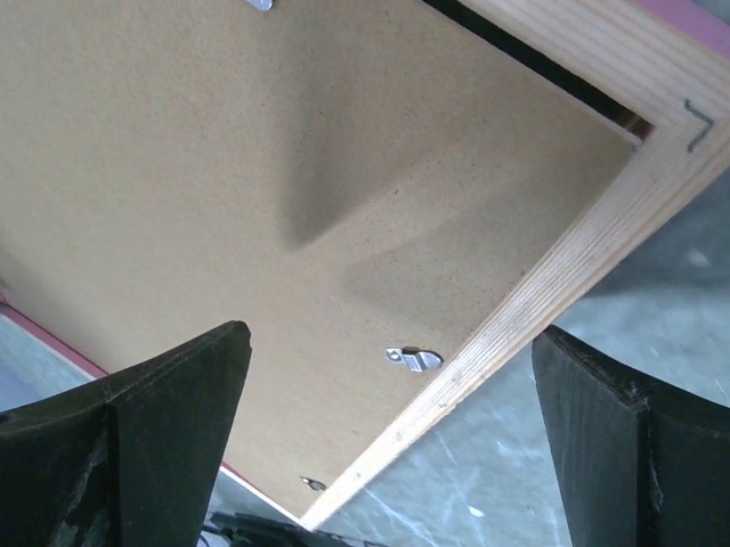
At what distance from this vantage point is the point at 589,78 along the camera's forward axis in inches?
3.81

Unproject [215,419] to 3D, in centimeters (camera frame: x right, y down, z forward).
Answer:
(-3.7, 3.6, 12.6)

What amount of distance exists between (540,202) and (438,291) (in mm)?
51

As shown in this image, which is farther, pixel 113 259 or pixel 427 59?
pixel 113 259

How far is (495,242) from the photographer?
0.449 ft

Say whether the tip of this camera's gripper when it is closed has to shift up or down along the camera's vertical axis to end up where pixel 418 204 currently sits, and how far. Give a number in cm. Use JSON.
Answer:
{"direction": "up", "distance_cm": 3.8}

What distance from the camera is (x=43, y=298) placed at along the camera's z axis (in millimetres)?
395

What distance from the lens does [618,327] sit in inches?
5.79

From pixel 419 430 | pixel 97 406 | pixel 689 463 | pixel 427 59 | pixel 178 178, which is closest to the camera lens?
pixel 689 463

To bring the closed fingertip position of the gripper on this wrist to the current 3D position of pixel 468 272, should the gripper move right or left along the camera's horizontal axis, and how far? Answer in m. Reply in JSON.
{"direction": "right", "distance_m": 0.024}

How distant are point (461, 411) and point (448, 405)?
24 mm

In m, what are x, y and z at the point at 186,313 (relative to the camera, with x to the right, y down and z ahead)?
(-0.097, 0.022, 0.280)

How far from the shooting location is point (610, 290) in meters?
0.140

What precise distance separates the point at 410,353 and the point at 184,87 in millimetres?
123

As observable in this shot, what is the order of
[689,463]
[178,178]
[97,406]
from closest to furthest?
[689,463], [97,406], [178,178]

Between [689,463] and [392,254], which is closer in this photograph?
[689,463]

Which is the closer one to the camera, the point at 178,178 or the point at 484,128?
the point at 484,128

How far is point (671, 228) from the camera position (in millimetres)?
119

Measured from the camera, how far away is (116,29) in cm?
16.3

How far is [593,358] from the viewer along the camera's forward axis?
10.4 centimetres

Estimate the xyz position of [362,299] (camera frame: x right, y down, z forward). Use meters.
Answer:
(-0.001, 0.010, 0.186)

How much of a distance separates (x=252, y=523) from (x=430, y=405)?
47.2 centimetres

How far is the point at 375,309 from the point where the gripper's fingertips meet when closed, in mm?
37

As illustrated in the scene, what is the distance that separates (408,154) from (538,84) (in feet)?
0.131

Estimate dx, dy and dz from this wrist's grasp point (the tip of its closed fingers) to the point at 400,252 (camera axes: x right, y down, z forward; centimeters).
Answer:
(0.4, -2.5, 1.0)

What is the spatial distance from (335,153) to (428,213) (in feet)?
0.107

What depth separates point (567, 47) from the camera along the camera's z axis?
9.6cm
